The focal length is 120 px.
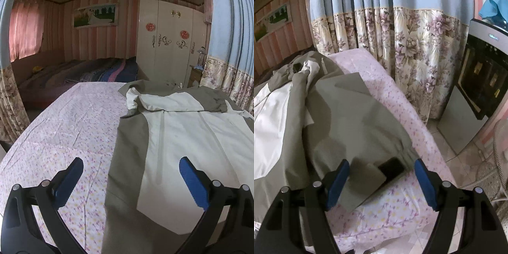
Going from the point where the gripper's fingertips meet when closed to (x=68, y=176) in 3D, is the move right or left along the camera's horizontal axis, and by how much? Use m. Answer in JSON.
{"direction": "left", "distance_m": 0.048}

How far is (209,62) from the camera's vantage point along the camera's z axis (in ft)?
1.764

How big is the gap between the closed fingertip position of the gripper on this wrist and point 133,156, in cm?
10.1

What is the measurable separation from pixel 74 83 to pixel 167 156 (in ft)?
4.865

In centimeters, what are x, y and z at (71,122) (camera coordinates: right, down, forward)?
(-16.6, -1.2, 33.3)

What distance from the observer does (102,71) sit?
1.590 metres

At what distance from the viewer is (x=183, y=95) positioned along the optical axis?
1.371 ft

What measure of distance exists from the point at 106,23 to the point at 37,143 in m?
3.391

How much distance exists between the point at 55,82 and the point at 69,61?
206.4 centimetres

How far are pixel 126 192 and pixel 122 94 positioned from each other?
400 mm

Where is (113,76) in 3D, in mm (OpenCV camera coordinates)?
(-163, -623, 1398)

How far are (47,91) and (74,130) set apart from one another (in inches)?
62.50

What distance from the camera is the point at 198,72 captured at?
5.248ft

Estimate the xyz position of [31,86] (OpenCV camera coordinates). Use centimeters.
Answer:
(-157.7, -64.8, 142.7)

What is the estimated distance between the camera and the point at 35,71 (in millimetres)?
1766

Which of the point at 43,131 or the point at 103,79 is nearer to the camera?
the point at 43,131

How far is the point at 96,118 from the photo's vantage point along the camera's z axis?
1.161 feet

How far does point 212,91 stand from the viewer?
42.2 centimetres

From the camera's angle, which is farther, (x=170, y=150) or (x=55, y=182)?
(x=170, y=150)

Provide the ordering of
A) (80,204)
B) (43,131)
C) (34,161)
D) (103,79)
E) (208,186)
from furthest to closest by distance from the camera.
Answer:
1. (103,79)
2. (43,131)
3. (34,161)
4. (80,204)
5. (208,186)

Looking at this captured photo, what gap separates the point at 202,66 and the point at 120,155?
81.18 inches

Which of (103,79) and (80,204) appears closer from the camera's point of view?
(80,204)

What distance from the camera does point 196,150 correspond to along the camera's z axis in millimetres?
240

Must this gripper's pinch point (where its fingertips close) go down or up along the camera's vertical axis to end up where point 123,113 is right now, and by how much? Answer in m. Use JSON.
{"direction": "up", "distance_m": 0.074}

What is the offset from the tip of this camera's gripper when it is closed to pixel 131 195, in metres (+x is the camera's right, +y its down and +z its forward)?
(0.003, 0.073, 0.035)

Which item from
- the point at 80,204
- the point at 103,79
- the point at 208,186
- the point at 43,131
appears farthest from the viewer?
the point at 103,79

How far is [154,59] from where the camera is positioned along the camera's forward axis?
232.4 centimetres
